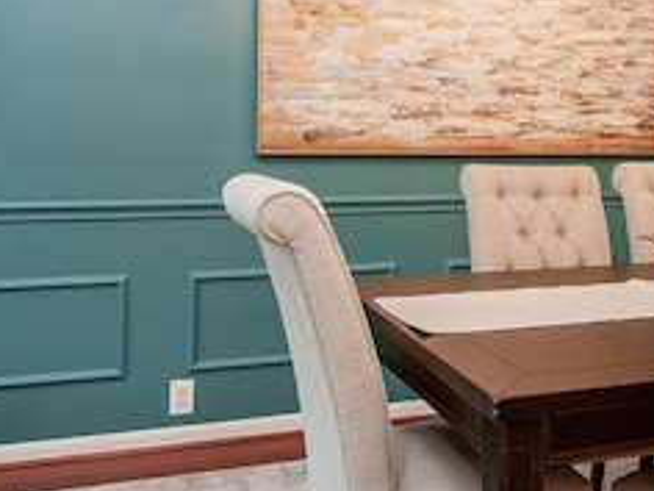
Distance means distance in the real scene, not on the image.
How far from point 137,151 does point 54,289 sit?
51 centimetres

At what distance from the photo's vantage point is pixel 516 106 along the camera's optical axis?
351cm

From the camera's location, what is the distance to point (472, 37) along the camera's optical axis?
3434mm

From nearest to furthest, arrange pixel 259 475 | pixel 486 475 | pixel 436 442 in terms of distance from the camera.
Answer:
1. pixel 486 475
2. pixel 436 442
3. pixel 259 475

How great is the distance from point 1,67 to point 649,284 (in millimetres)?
2139

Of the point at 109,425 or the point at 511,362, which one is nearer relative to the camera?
the point at 511,362

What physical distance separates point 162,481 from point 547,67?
1.96 metres

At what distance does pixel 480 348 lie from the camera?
1.70m

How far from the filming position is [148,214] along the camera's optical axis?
3.33 meters

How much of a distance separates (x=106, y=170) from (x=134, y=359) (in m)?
0.64

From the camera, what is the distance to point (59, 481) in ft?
10.4

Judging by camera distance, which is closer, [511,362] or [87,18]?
[511,362]

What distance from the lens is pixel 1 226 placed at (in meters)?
3.24

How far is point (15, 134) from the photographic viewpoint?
3.21 m

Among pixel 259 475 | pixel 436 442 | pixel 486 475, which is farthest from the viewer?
pixel 259 475

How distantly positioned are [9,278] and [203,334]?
2.07 ft

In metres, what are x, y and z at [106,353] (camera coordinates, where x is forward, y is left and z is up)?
(3.36, 0.70, -0.34)

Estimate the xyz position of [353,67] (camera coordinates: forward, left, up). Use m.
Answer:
(3.37, -0.10, 0.64)

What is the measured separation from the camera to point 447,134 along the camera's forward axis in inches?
137

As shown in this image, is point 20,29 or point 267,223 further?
point 20,29

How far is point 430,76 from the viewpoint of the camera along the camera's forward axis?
3423 millimetres

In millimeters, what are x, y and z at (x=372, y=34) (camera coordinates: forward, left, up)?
(3355, -166, 763)

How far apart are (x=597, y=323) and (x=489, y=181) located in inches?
33.9
